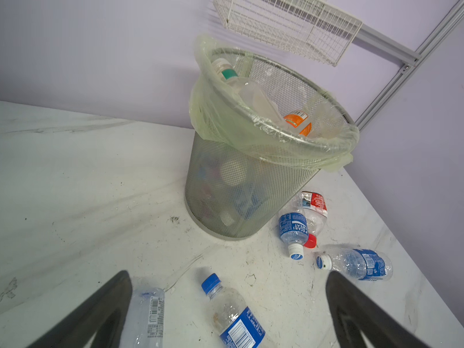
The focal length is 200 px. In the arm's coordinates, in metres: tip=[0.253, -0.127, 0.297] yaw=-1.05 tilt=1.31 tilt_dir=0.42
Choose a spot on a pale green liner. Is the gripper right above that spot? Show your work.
Pale green liner: pixel (228, 126)
Where the gripper would land: below the image
Offset right in the image ≈ 0.006 m
Offset up in the image ≈ 0.179 m
Image right, in the arm's axes = (cos(yaw), sin(yaw)) = (cos(-1.05), sin(-1.05)) = (0.498, -0.867)
Image up, in the arm's axes = (-sin(yaw), cos(yaw)) = (0.867, 0.498)
Move = offset right · image right + offset up · image up = 0.006 · (0.498, -0.867) + 0.179 · (0.867, 0.498) = (0.158, 0.084) m
Target = tip + move = (0.253, -0.127) + (0.158, 0.084) = (0.411, -0.043) m
Length of the move = √(0.158² + 0.084²) = 0.179 m
Lined up (within 0.02 m)? 0.179 ≥ 0.02, so no
